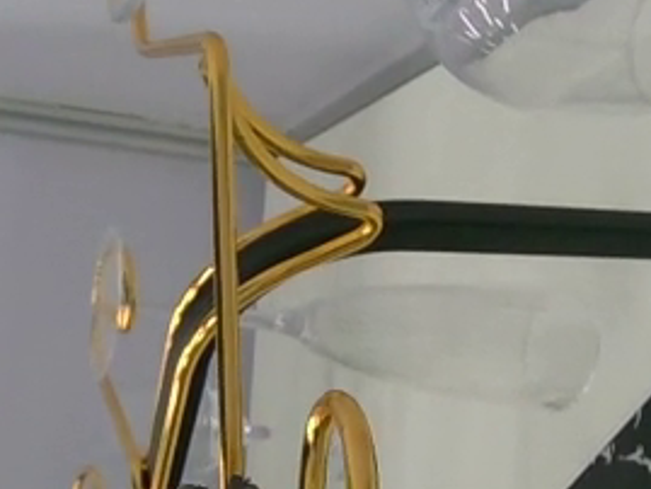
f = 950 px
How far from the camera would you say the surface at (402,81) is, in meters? Around 0.79m.
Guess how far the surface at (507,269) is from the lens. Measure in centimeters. Around 61cm.
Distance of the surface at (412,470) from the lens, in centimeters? Around 69cm.
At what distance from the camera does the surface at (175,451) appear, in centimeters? Around 27cm.
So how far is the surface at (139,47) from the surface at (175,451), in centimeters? Around 60cm.
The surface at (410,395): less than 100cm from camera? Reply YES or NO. YES.
